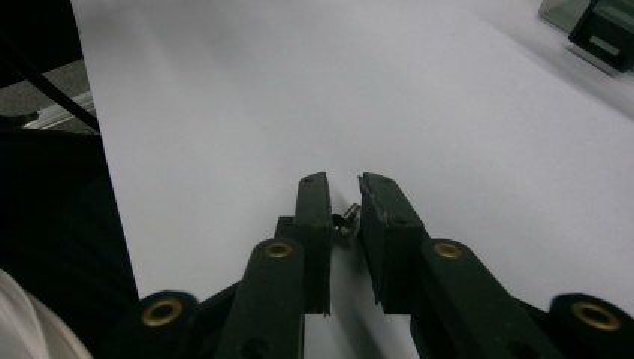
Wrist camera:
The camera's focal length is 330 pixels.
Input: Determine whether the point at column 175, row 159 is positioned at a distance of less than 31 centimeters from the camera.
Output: yes
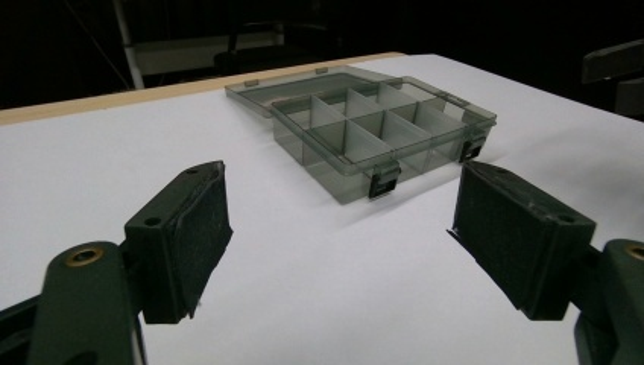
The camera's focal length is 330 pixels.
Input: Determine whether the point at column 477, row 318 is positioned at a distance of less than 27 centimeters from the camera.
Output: yes
